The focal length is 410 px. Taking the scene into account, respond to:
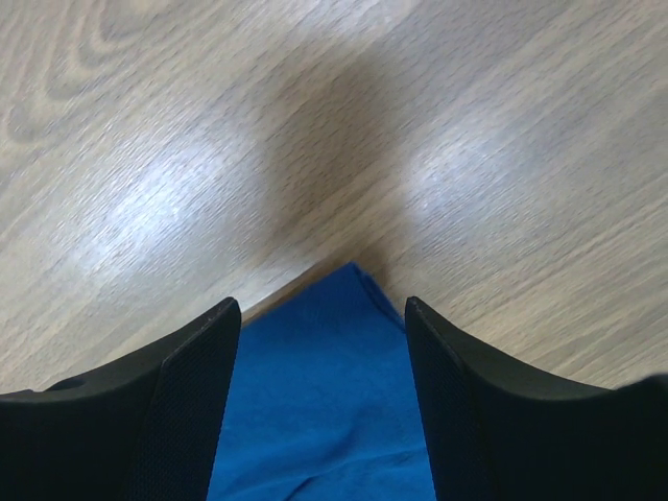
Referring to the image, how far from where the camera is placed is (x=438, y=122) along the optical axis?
14.3 centimetres

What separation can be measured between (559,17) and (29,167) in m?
0.19

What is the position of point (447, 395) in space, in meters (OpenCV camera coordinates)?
(0.026, 0.033, 0.096)

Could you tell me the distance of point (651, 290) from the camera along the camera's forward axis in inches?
6.69

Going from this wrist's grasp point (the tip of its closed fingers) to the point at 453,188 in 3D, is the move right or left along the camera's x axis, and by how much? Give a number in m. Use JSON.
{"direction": "right", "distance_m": 0.050}

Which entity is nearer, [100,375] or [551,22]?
[100,375]

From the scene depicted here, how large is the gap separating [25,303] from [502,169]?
0.659 feet

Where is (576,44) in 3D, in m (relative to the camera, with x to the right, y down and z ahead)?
(0.079, -0.069, 0.134)

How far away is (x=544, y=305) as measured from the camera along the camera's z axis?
17.2 cm

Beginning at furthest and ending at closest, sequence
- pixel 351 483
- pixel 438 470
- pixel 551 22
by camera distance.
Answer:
1. pixel 351 483
2. pixel 551 22
3. pixel 438 470

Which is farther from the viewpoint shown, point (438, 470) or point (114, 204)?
point (114, 204)

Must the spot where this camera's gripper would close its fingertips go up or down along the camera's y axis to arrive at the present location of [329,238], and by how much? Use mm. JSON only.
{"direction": "up", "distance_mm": 25}

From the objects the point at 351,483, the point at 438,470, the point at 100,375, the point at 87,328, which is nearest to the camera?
the point at 100,375

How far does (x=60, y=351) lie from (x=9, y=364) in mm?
26

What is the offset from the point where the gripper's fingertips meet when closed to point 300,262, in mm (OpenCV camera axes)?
(-9, -16, 15)

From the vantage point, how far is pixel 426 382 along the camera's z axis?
11.9cm

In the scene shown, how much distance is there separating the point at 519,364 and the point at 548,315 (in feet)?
0.33

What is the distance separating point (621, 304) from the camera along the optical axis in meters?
0.17

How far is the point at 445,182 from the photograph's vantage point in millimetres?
152

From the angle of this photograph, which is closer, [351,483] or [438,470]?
[438,470]

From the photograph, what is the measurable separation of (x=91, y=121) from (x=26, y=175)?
0.113ft

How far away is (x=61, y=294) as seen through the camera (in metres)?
0.17

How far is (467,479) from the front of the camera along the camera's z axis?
82 mm

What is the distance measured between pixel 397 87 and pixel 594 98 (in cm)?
6.9

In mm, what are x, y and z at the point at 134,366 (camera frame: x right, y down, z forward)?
(-43, 24, 87)

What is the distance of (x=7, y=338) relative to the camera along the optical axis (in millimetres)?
178

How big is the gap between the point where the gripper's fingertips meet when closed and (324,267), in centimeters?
2.1
